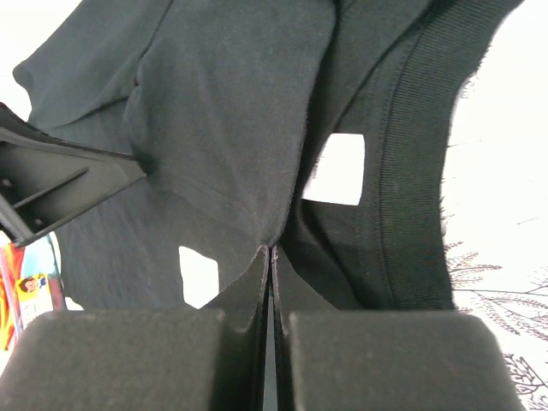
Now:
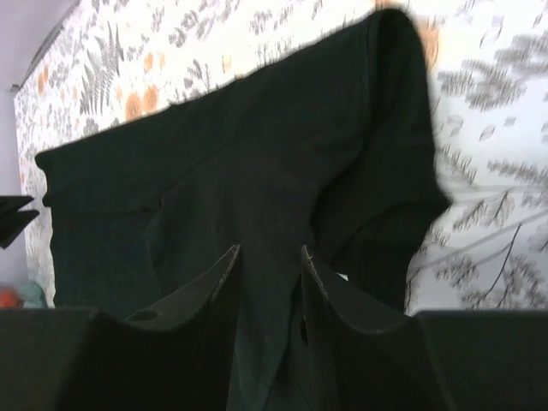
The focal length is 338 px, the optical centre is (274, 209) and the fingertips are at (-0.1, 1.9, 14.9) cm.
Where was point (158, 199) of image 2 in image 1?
[133, 73]
